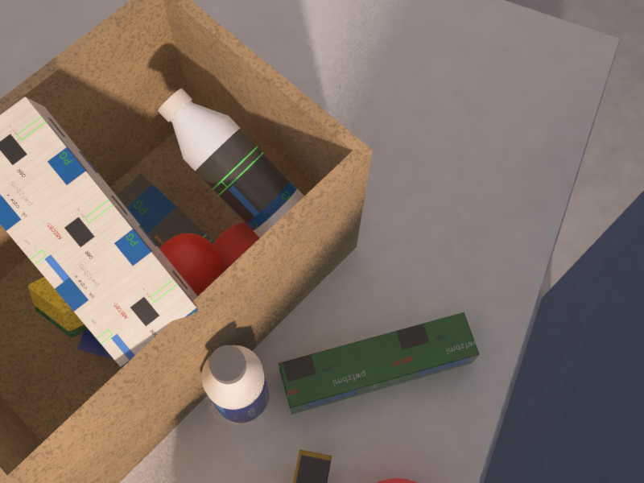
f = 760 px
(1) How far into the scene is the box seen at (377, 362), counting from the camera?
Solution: 29.3 in.
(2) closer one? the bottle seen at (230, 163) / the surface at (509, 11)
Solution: The bottle seen at (230, 163).
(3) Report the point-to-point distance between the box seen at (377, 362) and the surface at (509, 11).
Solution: 19.5 in.
